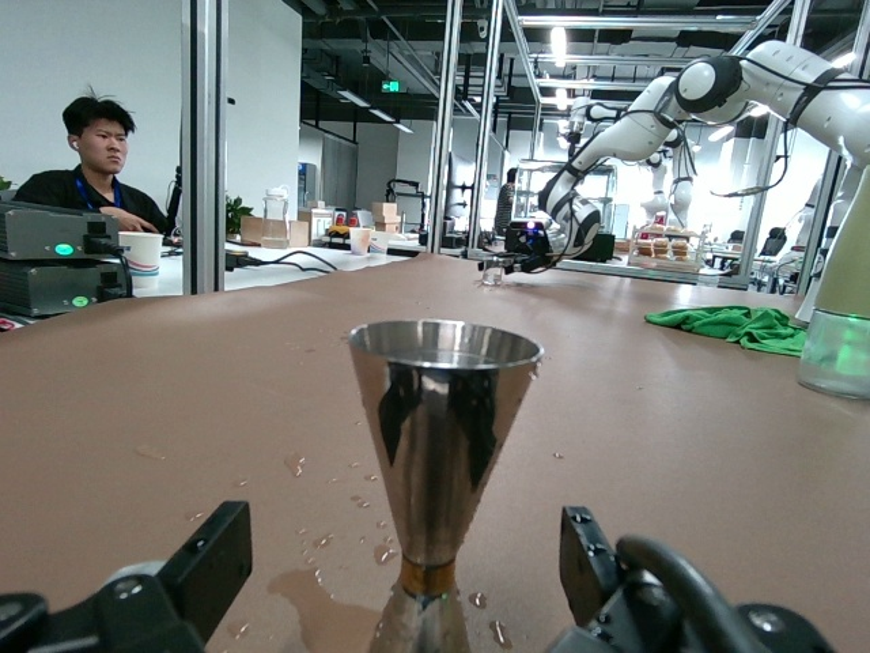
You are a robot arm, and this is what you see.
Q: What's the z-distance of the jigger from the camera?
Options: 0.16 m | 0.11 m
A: 0.11 m
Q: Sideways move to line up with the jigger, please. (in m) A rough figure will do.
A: right: 0.01 m
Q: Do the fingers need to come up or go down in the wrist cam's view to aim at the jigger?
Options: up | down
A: up
